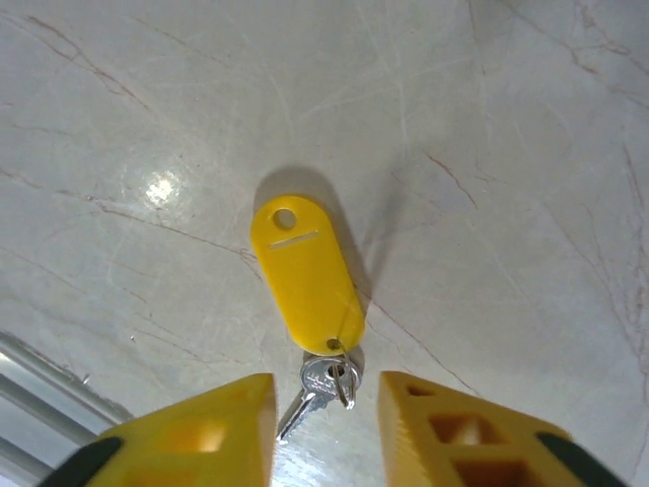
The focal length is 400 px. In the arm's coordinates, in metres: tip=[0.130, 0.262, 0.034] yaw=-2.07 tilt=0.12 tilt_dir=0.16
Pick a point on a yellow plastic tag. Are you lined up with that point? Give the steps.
Yellow plastic tag: pixel (296, 248)
Where the gripper would land: (331, 339)
Error right in the image ~ -0.009 m
Error up in the image ~ 0.028 m
Image right, in the arm's axes = (cos(yaw), sin(yaw)) = (cos(-2.07), sin(-2.07)) = (-0.479, -0.878)
Image up, in the arm's axes = (-sin(yaw), cos(yaw)) = (0.878, -0.479)
Move = error right * image right + error up * image up = -0.009 * (-0.479, -0.878) + 0.028 * (0.878, -0.479) = (0.029, -0.006) m
Goal = tip + move = (0.130, 0.262) + (0.029, -0.006) = (0.159, 0.256) m
Distance to move = sqrt(0.029**2 + (-0.006)**2) = 0.030 m
Lined up (within 0.02 m)? 0.030 >= 0.02, so no
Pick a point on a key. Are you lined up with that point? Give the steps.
Key: pixel (318, 370)
Where the gripper would land: (331, 339)
Error right in the image ~ -0.004 m
Error up in the image ~ -0.014 m
Image right, in the arm's axes = (cos(yaw), sin(yaw)) = (cos(-2.07), sin(-2.07)) = (-0.479, -0.878)
Image up, in the arm's axes = (-sin(yaw), cos(yaw)) = (0.878, -0.479)
Move = error right * image right + error up * image up = -0.004 * (-0.479, -0.878) + (-0.014) * (0.878, -0.479) = (-0.010, 0.010) m
Goal = tip + move = (0.130, 0.262) + (-0.010, 0.010) = (0.120, 0.272) m
Distance to move = sqrt((-0.010)**2 + 0.010**2) = 0.014 m
Lined up (within 0.02 m)? 0.014 < 0.02, so yes
